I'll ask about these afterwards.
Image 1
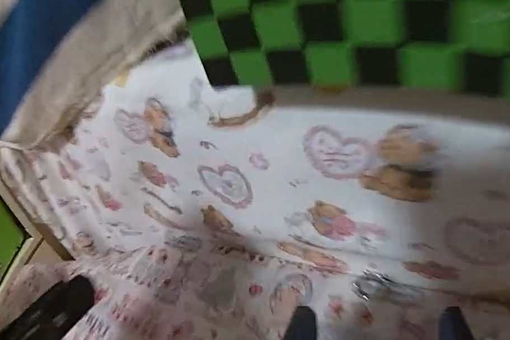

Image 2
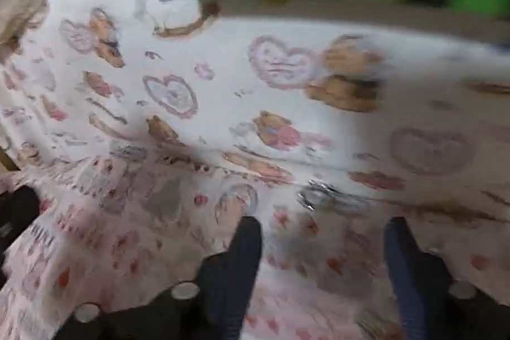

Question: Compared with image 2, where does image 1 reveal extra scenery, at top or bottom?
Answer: top

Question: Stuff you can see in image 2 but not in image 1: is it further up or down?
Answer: down

